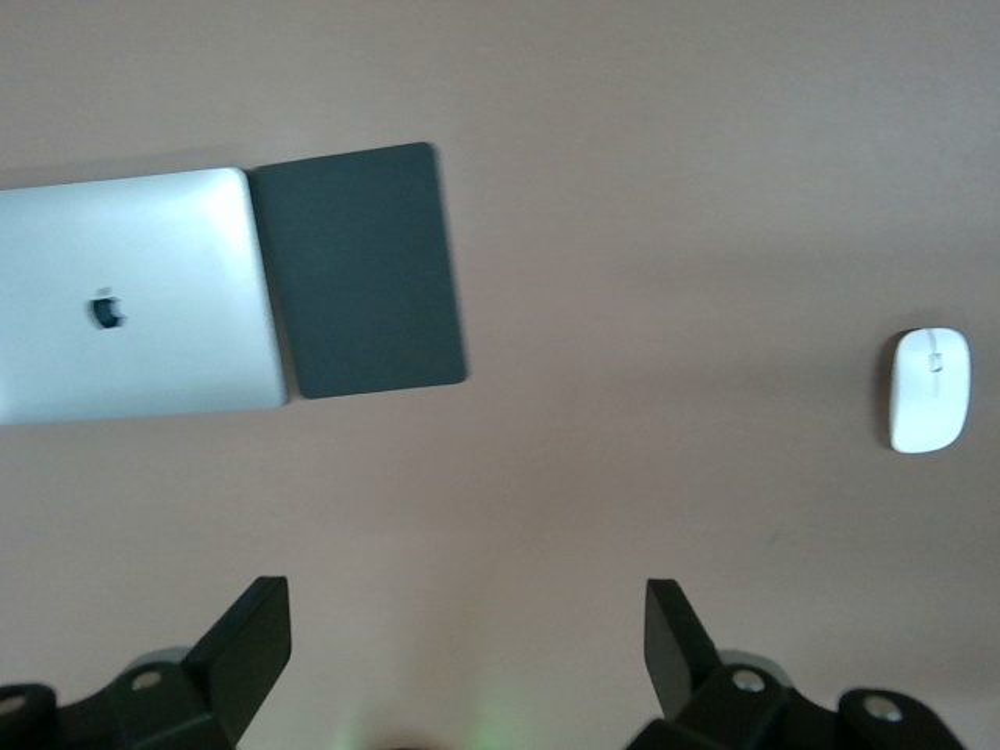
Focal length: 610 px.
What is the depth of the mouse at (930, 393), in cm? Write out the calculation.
Real size ≈ 11.0 cm
Endpoints: (930, 328), (930, 450)
Size in pixels = 450 - 328 = 122 px
Distance from the camera = focal length × real size / size in pixels = 610 × 11.0 / 122 = 55.0 cm
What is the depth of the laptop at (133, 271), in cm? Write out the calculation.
Real size ≈ 21.2 cm
Endpoints: (128, 179), (143, 415)
Size in pixels = √((143 - 128)² + (415 - 179)²) = 236 px
Distance from the camera = focal length × real size / size in pixels = 610 × 21.2 / 236 = 54.8 cm
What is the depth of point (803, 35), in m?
0.465
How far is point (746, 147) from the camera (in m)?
0.489
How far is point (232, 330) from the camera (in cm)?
53.9
